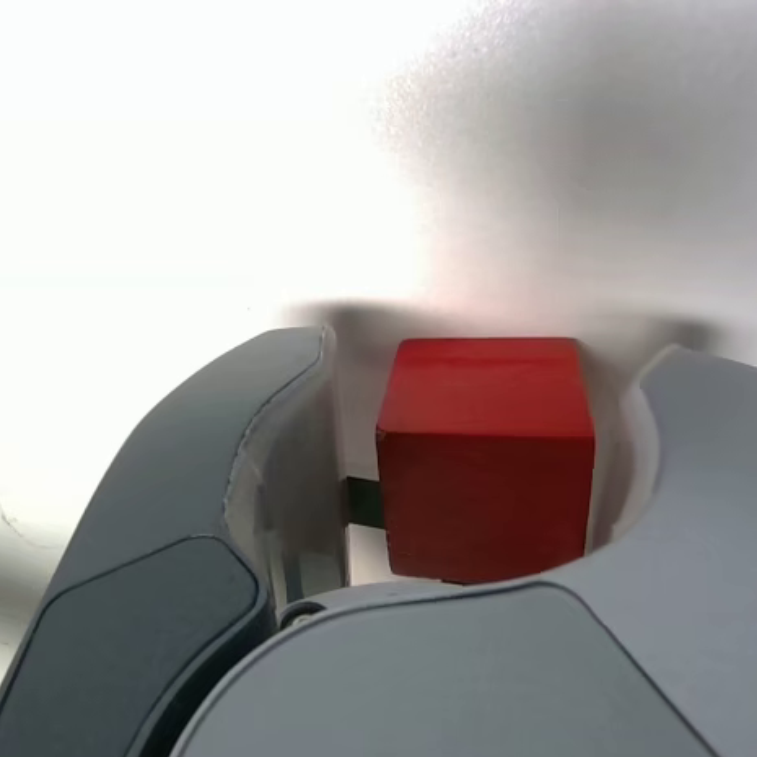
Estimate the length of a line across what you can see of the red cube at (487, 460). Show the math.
True size ~ 3.9 cm
Edges: (378, 460), (593, 460)
Apparent size = 593 - 378 = 215 px
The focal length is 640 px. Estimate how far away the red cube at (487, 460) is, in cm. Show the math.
Distance from the camera = focal length * true size / apparent size = 640 * 3.9 / 215 = 11.6 cm
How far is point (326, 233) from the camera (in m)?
0.144
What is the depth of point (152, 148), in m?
0.143
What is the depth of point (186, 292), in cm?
16.1
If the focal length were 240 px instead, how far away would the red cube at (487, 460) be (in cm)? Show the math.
Distance from the camera = focal length * true size / apparent size = 240 * 3.9 / 215 = 4.4 cm
